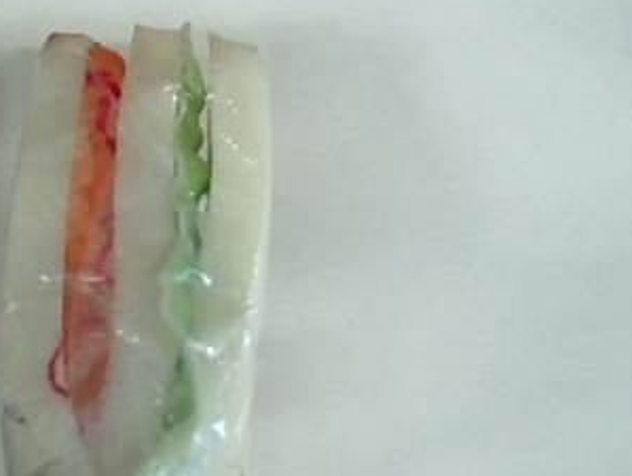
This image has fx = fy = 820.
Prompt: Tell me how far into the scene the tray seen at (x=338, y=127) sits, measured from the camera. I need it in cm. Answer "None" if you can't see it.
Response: None

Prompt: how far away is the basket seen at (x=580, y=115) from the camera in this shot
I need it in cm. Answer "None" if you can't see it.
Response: None

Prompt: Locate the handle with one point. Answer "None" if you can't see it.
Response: None

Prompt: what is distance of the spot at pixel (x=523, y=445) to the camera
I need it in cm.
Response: 28.2 cm.

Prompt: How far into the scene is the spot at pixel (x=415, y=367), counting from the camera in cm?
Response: 26.6 cm.

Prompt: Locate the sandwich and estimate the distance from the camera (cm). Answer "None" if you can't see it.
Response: (x=129, y=352), 12.3 cm

